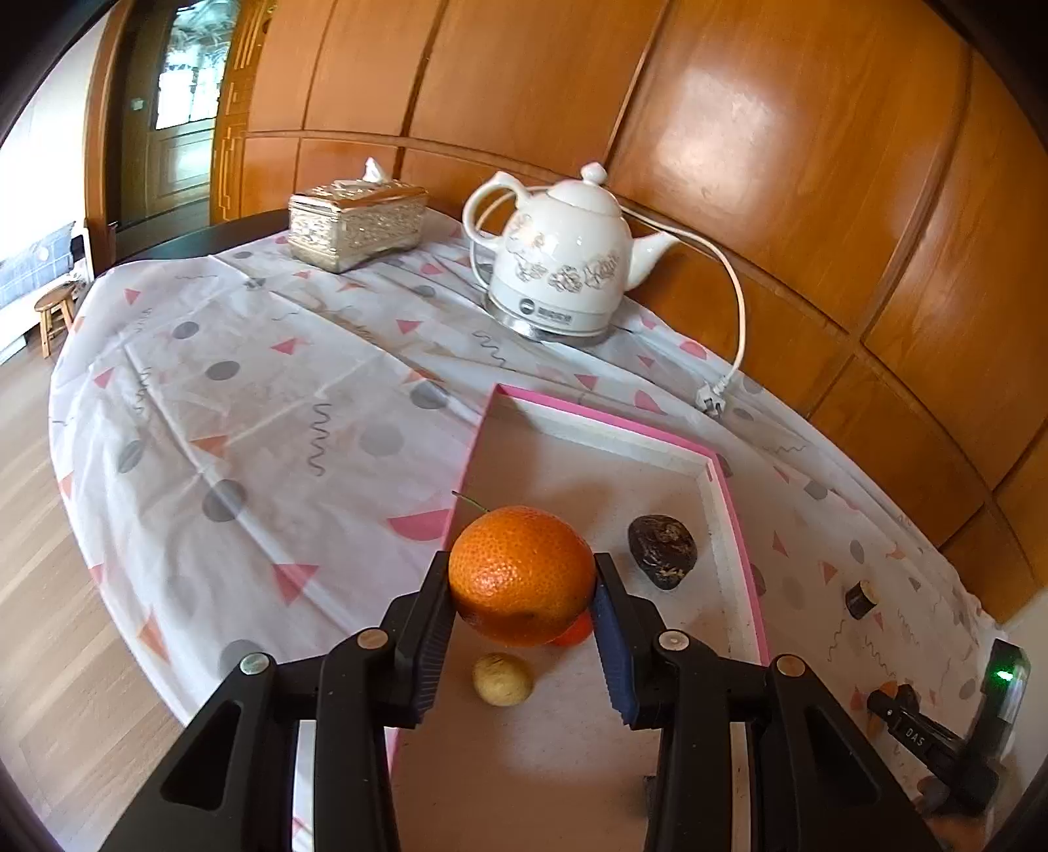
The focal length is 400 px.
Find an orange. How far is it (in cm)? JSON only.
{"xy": [522, 572], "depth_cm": 9.2}
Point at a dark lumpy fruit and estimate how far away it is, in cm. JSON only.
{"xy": [663, 548], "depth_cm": 22.2}
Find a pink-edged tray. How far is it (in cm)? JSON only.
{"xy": [543, 773], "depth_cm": 14.0}
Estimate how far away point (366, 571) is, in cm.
19.2
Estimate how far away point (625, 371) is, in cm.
37.6
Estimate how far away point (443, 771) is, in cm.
13.1
